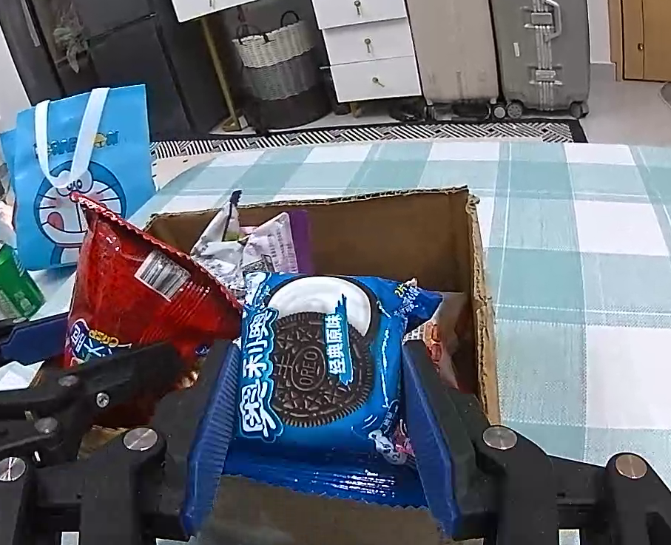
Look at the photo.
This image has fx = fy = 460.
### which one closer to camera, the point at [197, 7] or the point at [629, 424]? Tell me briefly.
The point at [629, 424].

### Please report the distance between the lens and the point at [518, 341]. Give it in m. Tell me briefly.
It's about 0.300 m away.

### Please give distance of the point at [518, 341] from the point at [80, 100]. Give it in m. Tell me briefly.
~0.674 m

